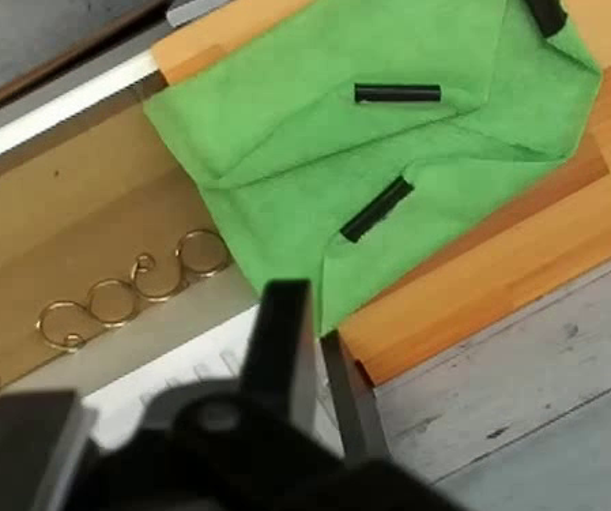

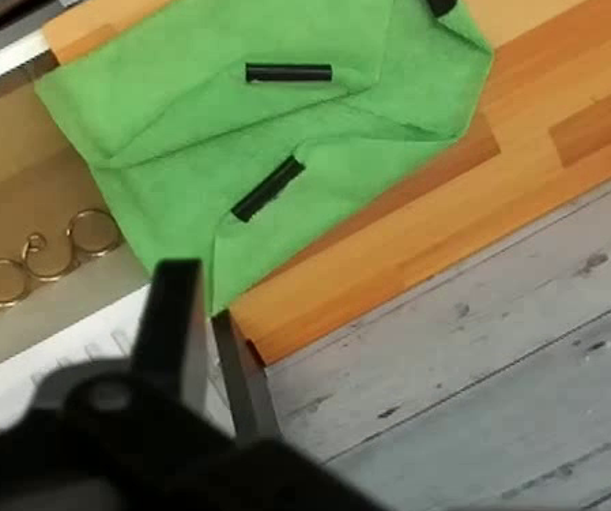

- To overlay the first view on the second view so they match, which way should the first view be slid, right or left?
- Left.
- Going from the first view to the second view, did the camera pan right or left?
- Right.
